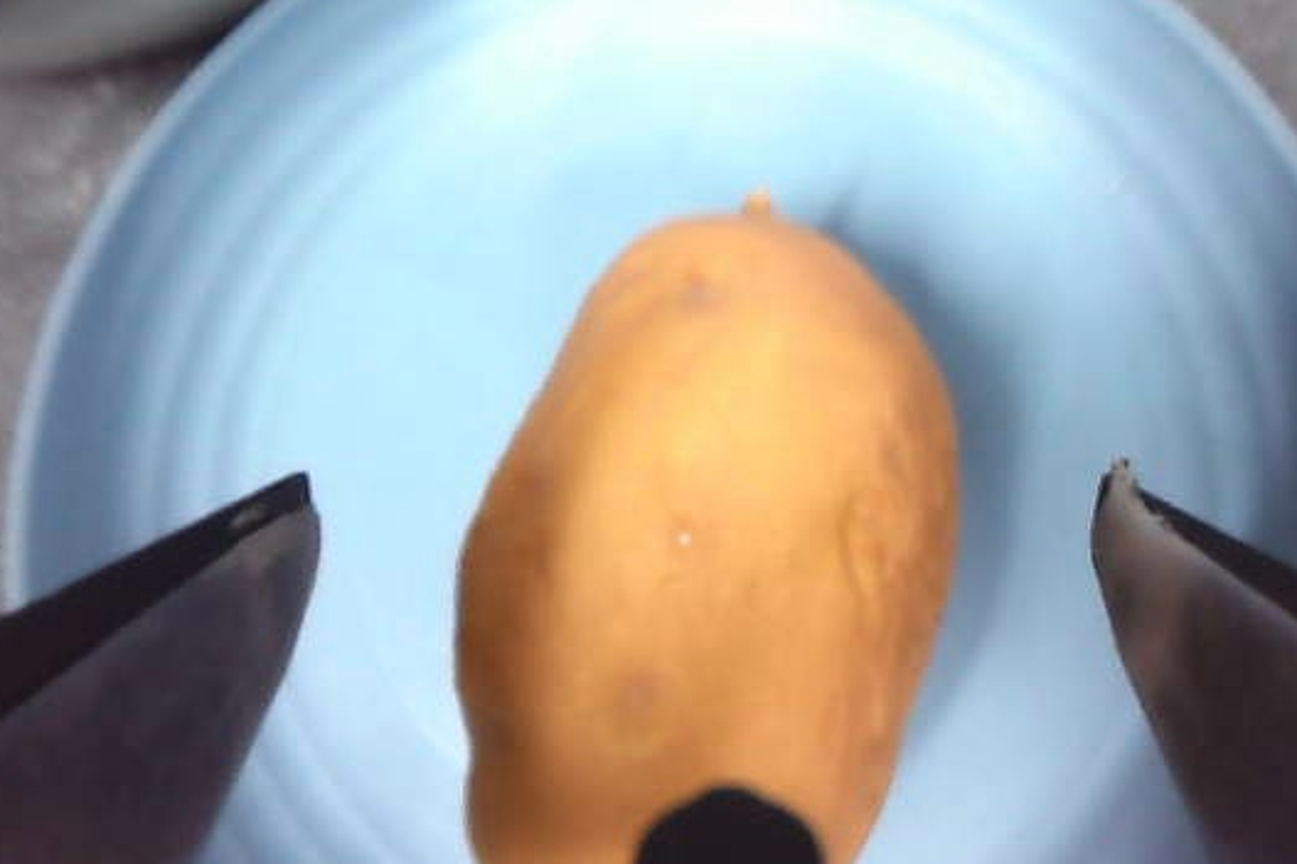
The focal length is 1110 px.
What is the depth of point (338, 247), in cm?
19.6
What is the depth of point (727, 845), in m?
0.11
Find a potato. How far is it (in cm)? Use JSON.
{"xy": [717, 540], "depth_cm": 12.2}
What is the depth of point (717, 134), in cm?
19.7
